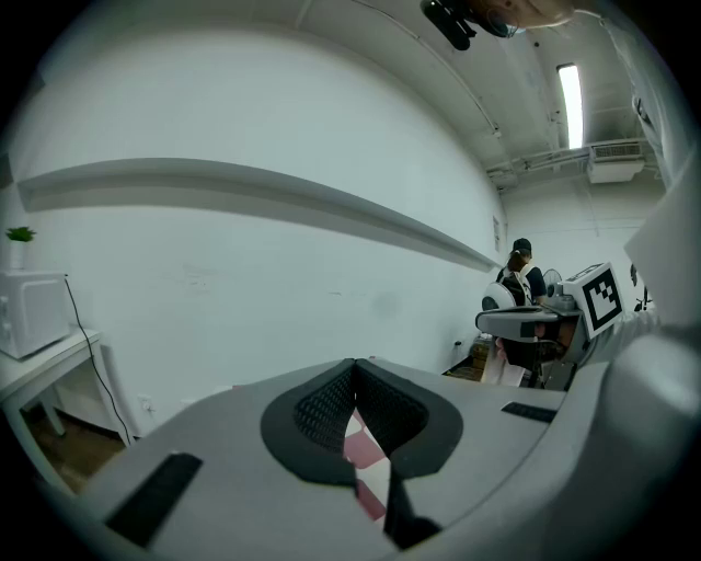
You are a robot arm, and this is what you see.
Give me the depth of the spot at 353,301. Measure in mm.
940 mm.
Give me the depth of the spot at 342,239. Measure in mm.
894 mm.
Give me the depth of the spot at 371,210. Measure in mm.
916 mm.
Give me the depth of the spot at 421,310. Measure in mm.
1248 mm.
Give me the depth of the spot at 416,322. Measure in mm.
1231 mm.
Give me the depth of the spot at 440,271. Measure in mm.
1374 mm.
